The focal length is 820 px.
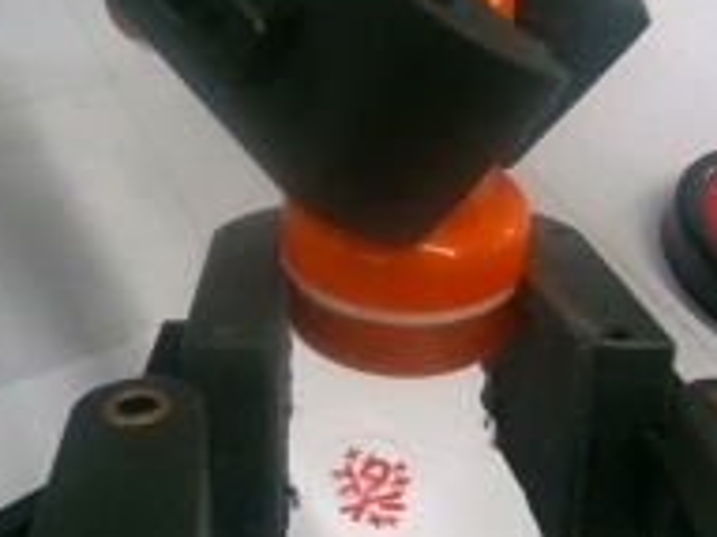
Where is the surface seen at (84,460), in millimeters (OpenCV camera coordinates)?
(-21, 15, 63)

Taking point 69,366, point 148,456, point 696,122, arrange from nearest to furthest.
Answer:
point 148,456 < point 69,366 < point 696,122

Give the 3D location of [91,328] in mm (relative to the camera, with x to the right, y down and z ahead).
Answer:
(-59, 13, 179)

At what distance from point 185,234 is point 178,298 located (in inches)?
0.79

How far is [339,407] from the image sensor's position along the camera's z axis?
173mm

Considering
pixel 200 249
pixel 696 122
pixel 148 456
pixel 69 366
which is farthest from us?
pixel 696 122

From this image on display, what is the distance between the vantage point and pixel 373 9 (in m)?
0.06

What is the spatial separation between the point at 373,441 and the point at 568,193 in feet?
0.31

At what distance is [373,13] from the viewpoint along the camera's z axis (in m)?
0.06

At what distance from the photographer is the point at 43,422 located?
0.16 metres

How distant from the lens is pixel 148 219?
0.664ft

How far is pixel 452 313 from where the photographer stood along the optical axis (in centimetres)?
8.2

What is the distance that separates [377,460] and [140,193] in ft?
0.31

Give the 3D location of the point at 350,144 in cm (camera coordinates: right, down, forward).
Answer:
(-0.1, -1.0, 6.8)

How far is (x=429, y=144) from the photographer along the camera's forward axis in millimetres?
66

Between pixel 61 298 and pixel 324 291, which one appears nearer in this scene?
pixel 324 291

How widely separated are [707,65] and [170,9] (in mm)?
246

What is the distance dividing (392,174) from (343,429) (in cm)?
10.8

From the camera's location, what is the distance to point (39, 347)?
17.5cm

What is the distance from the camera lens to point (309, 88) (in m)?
0.07

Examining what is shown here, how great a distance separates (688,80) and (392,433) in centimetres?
16.5

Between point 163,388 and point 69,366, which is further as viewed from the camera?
point 69,366
